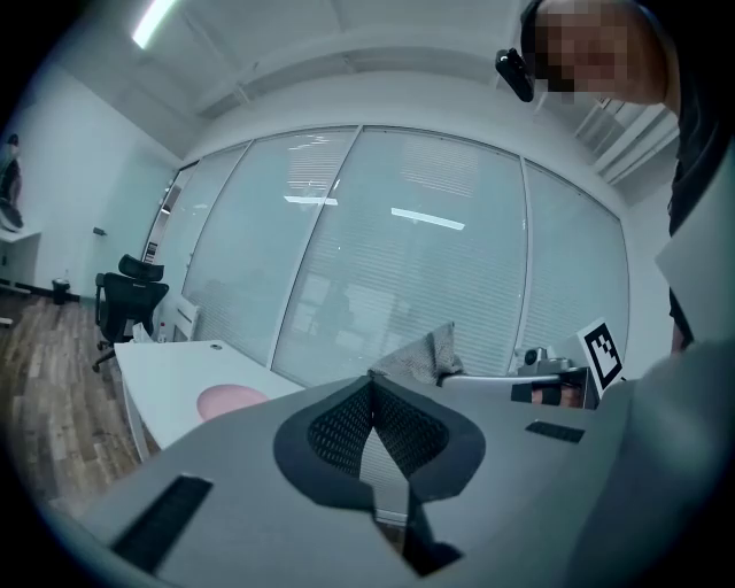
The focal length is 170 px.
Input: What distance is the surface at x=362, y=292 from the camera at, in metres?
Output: 0.762 m
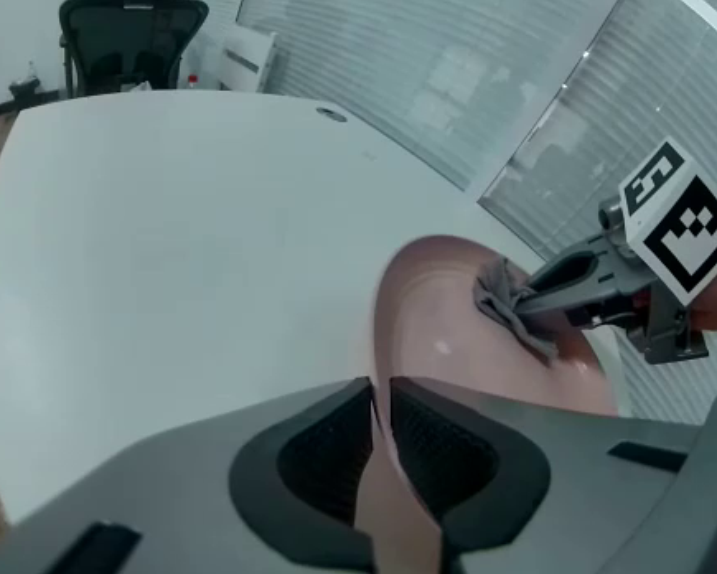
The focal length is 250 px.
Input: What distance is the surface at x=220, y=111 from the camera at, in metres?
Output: 0.269 m
